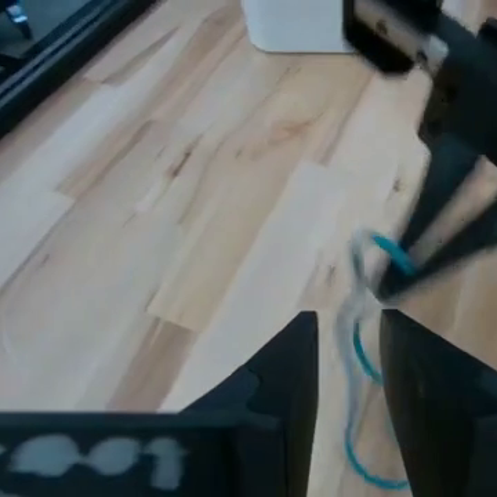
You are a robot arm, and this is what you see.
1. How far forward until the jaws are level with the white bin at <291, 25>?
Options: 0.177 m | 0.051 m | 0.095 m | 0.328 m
0.328 m
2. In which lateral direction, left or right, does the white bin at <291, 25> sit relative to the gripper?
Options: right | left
left
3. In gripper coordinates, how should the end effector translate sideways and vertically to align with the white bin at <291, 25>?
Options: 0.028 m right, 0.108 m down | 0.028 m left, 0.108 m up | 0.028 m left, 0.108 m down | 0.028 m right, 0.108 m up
0.028 m left, 0.108 m up
